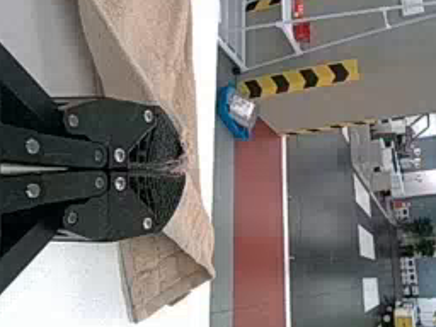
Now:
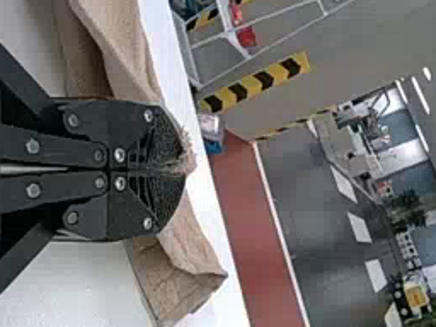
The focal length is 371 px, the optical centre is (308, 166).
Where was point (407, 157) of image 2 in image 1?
[433, 184]
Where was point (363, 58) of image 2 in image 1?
[414, 81]
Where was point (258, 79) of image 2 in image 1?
[302, 75]
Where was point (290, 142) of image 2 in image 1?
[320, 142]
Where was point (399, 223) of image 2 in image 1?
[407, 248]
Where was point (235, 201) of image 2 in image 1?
[250, 190]
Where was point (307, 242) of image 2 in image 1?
[309, 245]
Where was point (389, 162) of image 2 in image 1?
[412, 185]
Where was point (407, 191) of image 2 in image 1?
[423, 219]
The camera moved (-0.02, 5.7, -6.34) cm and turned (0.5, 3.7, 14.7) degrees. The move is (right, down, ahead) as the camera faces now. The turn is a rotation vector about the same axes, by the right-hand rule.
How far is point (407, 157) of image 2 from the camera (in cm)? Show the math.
In image 1: (433, 184)
Lens distortion: small
With the camera's turn undone = (433, 184) rotated by (-0.5, -3.7, -14.7) degrees = (408, 158)
Disparity in x = 408 − 407 = 1 px, too small to triangulate
Depth by eye ≈ 1350.9 cm
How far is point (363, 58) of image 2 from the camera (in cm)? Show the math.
In image 1: (414, 81)
Lens distortion: small
With the camera's turn undone = (414, 81) rotated by (-0.5, -3.7, -14.7) degrees = (365, 65)
Disparity in y = 65 − 58 = 7 px, too small to triangulate
Depth by eye ≈ 243.1 cm
